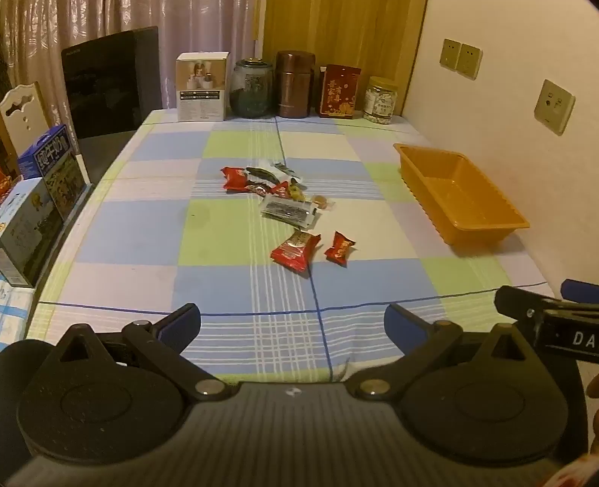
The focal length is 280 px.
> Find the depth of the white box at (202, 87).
I'd say 628 millimeters.
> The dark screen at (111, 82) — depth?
Approximately 685 millimeters.
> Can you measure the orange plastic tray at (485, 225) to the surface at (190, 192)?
About 505 millimeters.
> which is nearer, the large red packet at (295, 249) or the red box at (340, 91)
The large red packet is closest.
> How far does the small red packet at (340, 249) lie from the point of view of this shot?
Looks like 389 millimeters.
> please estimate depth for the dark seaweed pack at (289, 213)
I'd say 432 millimeters.
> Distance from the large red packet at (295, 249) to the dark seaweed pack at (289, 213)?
It's about 85 millimeters.
